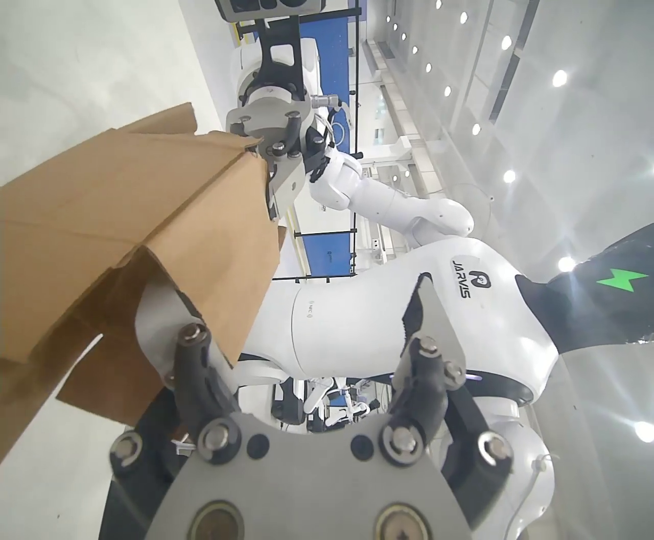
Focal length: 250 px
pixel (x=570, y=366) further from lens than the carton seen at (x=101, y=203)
Yep.
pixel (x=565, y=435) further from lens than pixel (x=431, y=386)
Yep.
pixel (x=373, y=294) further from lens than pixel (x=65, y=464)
Yep.
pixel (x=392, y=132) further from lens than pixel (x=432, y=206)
Yep.
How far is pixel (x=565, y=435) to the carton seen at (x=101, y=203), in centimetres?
Roughly 530.7 cm.
